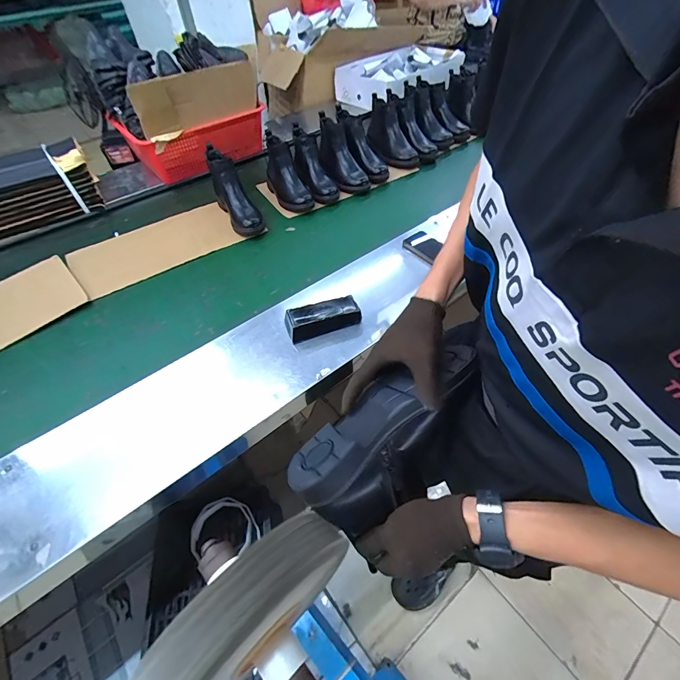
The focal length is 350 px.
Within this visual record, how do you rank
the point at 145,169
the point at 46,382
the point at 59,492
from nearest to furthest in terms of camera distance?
1. the point at 59,492
2. the point at 46,382
3. the point at 145,169

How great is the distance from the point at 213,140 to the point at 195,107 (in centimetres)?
9.5

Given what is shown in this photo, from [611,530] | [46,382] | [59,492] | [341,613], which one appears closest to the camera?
[611,530]

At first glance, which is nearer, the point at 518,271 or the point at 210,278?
the point at 518,271

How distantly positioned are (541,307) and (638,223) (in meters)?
0.08

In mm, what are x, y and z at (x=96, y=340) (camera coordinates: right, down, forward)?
(-536, 2, 773)

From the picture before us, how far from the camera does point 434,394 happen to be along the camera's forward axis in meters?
0.38

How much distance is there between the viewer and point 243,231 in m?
1.00

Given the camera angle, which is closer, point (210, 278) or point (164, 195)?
point (210, 278)

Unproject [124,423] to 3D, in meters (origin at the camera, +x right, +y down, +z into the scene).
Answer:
(-0.388, 0.150, 0.633)

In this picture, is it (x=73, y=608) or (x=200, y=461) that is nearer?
(x=200, y=461)

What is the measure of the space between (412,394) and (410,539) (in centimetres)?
15.3

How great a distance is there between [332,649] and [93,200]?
129.9 centimetres

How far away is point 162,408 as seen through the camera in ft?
2.14

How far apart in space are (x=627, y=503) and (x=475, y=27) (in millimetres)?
2194

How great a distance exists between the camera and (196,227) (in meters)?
1.09

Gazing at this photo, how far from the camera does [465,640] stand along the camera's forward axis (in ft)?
3.28

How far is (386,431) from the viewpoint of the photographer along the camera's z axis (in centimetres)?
39.6

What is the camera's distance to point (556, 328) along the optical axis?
0.23 metres

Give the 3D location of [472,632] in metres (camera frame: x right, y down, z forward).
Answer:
(0.382, 0.844, 1.014)

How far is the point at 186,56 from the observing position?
999mm

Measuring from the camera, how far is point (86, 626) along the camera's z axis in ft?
3.33

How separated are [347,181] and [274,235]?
1.006 ft
